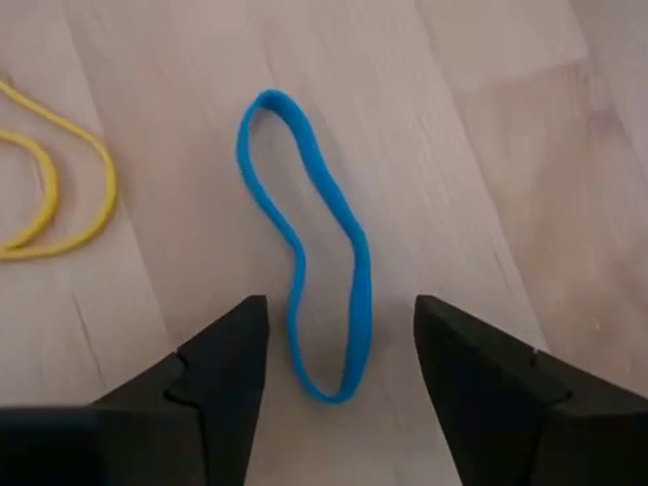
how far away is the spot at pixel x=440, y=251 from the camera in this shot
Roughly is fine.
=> 120 millimetres
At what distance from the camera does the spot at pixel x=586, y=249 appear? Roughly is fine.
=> 126 millimetres
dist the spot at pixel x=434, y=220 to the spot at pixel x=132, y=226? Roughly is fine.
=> 79 millimetres
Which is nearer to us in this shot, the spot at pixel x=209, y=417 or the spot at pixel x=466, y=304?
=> the spot at pixel x=209, y=417
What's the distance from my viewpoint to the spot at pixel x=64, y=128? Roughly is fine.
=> 108 millimetres
